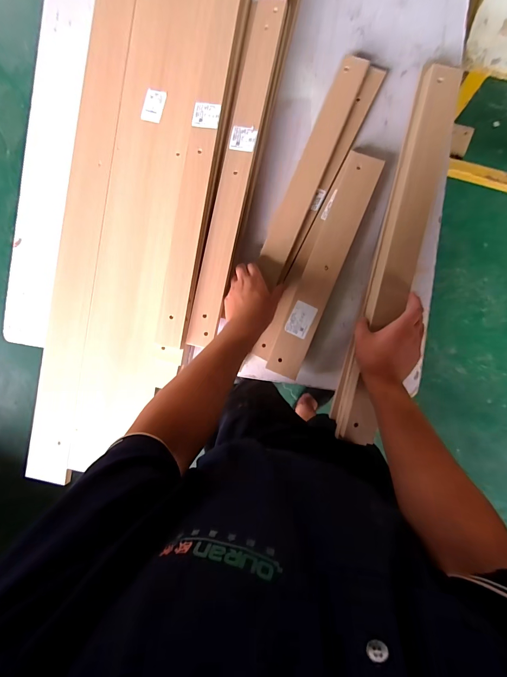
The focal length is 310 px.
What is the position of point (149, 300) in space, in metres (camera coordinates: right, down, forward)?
(-0.204, -0.075, 0.608)

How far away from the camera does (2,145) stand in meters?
1.402

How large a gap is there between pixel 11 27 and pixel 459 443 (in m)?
2.546

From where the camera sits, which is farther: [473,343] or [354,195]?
[473,343]

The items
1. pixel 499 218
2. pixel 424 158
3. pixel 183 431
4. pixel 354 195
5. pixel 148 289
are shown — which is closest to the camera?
pixel 183 431

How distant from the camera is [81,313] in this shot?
0.618m

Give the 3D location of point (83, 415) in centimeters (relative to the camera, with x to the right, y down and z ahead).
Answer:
(-34.3, 15.3, 62.6)

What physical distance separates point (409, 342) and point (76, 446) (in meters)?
0.641

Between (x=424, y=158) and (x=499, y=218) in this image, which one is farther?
(x=499, y=218)

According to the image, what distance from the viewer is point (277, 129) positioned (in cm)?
57.8

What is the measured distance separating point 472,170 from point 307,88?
70.5 cm

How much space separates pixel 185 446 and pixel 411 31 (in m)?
0.793

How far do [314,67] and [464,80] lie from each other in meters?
0.396

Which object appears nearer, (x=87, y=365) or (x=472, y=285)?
(x=87, y=365)

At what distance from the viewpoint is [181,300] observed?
1.723 ft

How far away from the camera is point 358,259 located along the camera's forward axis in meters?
0.577

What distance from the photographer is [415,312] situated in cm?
44.9

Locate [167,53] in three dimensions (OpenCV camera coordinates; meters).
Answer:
(-0.165, -0.544, 0.578)

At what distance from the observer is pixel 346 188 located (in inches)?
21.54

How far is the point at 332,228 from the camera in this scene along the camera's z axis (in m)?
0.551

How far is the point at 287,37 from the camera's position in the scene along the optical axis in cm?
56.8

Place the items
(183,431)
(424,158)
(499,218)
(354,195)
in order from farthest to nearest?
(499,218), (354,195), (424,158), (183,431)

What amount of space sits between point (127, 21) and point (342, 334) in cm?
74.6
